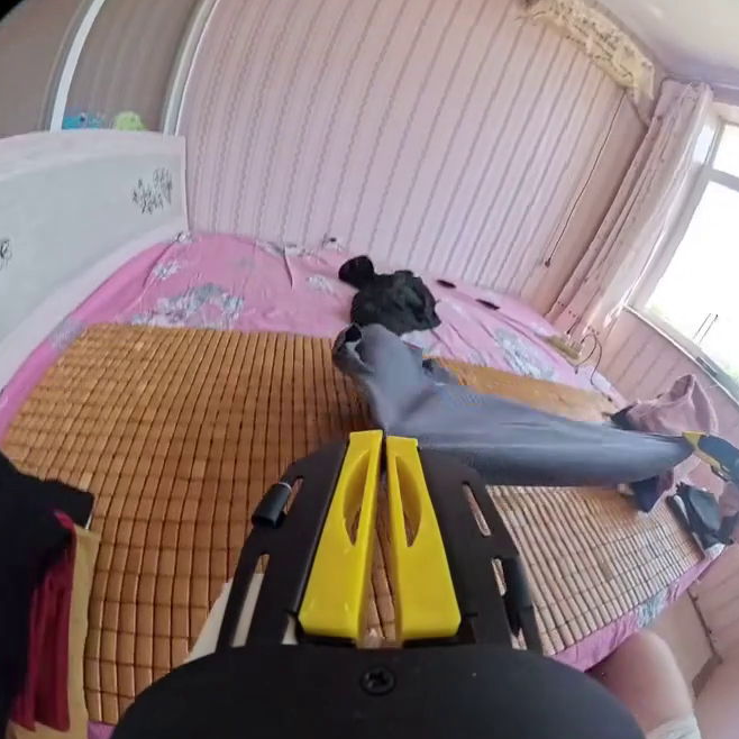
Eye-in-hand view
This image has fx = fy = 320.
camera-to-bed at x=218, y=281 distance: 39.5 in
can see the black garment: yes
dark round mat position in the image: not visible
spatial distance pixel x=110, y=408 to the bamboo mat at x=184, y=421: 6.1 in
